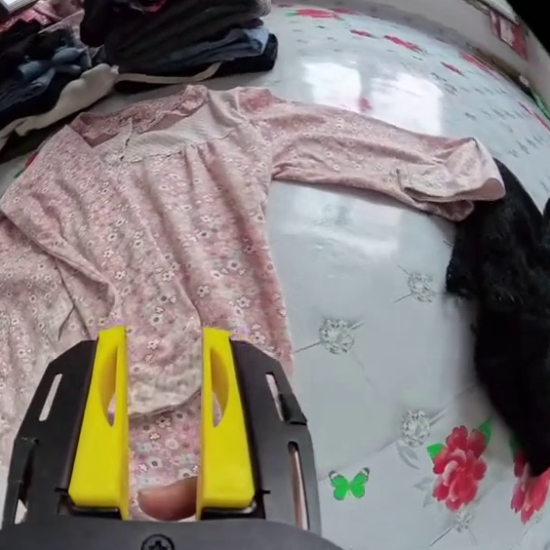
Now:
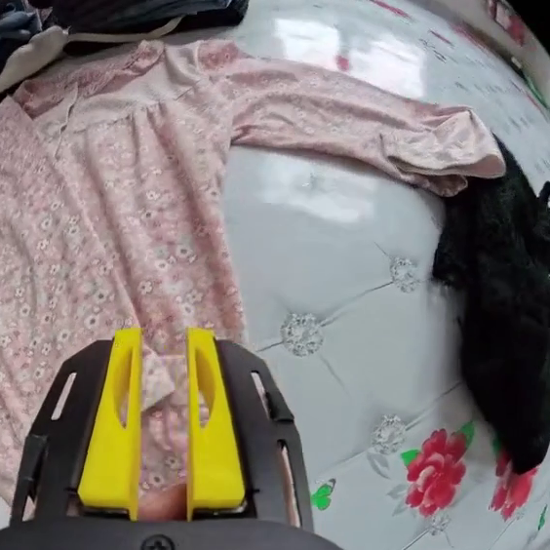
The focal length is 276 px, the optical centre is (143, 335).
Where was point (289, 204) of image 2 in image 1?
[322, 229]
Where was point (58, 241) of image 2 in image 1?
[123, 251]
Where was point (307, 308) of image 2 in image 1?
[340, 315]
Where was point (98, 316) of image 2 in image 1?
[161, 315]
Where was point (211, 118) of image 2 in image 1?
[253, 156]
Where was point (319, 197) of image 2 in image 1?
[346, 223]
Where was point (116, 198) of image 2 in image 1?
[175, 219]
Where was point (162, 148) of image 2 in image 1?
[212, 180]
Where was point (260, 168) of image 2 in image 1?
[296, 199]
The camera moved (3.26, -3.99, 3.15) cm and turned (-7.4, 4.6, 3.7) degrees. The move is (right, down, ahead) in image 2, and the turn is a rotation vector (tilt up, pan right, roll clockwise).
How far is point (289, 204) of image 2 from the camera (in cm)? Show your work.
In image 1: (322, 229)
Lens distortion: too large to triangulate
Depth by eye: about 22.4 cm
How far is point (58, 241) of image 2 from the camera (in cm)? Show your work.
In image 1: (123, 251)
Lens distortion: too large to triangulate
Depth by eye: about 27.9 cm
